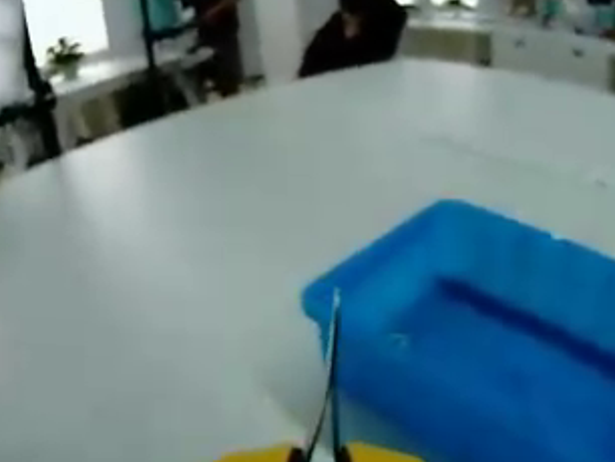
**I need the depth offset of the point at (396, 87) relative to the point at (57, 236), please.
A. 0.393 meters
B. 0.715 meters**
A

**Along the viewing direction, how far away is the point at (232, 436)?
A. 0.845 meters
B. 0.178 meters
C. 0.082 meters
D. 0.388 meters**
B

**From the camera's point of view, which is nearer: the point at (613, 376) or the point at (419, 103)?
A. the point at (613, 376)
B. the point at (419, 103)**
A

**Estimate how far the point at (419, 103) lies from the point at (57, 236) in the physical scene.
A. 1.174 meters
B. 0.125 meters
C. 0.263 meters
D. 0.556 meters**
D

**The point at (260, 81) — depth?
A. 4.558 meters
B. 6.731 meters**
A

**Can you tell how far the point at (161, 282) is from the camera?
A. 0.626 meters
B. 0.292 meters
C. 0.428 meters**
B

